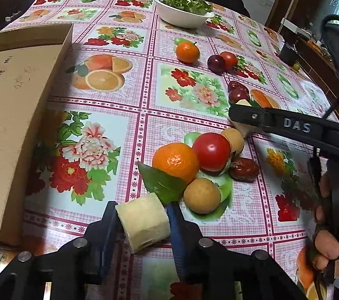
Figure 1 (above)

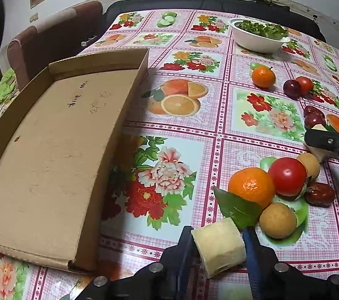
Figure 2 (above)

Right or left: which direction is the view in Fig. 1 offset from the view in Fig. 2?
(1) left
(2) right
(2) right
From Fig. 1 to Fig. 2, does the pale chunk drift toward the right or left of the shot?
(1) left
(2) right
(2) right
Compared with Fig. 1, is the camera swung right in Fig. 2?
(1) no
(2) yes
(1) no
